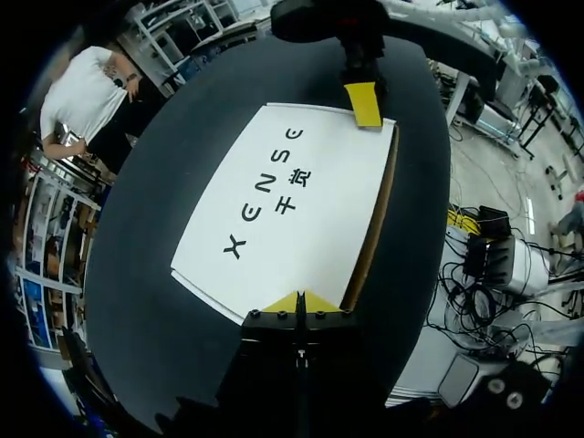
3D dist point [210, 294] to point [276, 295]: 5 cm.
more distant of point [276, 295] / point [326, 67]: Point [326, 67].
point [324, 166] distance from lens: 14 cm.
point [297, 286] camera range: 12 cm.
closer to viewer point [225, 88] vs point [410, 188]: Point [410, 188].
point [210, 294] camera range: 13 cm.
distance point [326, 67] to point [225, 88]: 21 cm.
